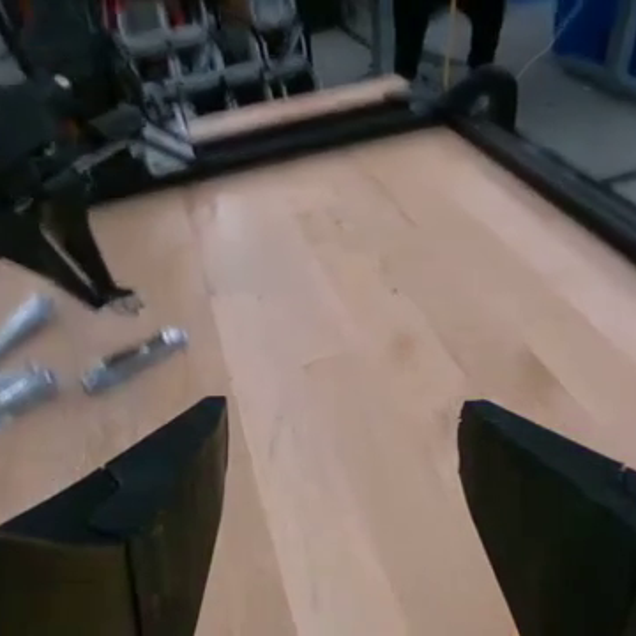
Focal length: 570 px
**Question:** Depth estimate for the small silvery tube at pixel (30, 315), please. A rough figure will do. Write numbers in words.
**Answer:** forty-five centimetres

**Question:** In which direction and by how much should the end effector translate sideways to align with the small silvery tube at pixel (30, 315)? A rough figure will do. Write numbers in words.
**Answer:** left twenty-one centimetres

